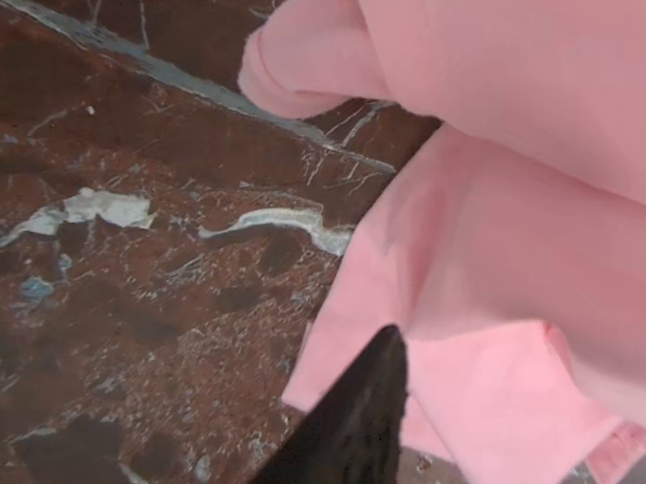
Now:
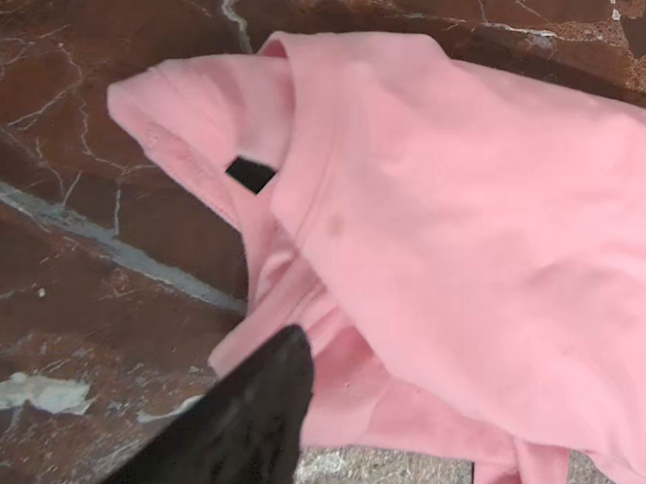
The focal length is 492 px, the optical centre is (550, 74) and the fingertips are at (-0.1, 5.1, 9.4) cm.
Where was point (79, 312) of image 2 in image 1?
[127, 128]
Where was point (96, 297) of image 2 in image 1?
[140, 113]
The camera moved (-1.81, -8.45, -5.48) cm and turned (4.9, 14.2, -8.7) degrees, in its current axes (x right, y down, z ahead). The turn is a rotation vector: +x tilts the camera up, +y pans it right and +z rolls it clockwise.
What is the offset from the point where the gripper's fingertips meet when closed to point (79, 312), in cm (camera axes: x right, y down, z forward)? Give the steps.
Match in image 1: (127, 128)
Lens distortion: small
Corrected for the turn = (127, 128) rotated by (-4.9, -14.2, 8.7) degrees = (-164, 98)
Parallax in x = -164 - 79 = -243 px
Pixels from centre = -164 - 550 = -714 px
Depth = (focal length · move right - pixels from centre · move ahead) / parallax = (492 · (-1.81) - (-714) · (-5.48)) / (-243) = (-890.52 - 3912.72) / (-243) = -4803.24 / (-243) = 19.8 cm
Right of the camera ≈ -19.1 cm
Down from the camera ≈ 9.0 cm
Offset = (right, down, depth) - fingertips = (-19.1, 9.0, 19.8) - (-0.1, 5.1, 9.4) = (-19.0, 3.9, 10.4) cm
If I closed now, would that point be between the fingertips? no
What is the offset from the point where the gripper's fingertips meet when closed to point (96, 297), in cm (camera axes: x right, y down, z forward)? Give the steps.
Match in image 1: (140, 113)
Lens distortion: small
Corrected for the turn = (140, 113) rotated by (-4.9, -14.2, 8.7) degrees = (-136, 81)
Parallax in x = -136 - 96 = -232 px
Pixels from centre = -136 - 550 = -686 px
Depth = (focal length · move right - pixels from centre · move ahead) / parallax = (492 · (-1.81) - (-686) · (-5.48)) / (-232) = (-890.52 - 3759.28) / (-232) = -4649.8 / (-232) = 20.0 cm
Right of the camera ≈ -18.5 cm
Down from the camera ≈ 8.5 cm
Offset = (right, down, depth) - fingertips = (-18.5, 8.5, 20.0) - (-0.1, 5.1, 9.4) = (-18.4, 3.4, 10.6) cm
If I closed now, would that point be between the fingertips? no
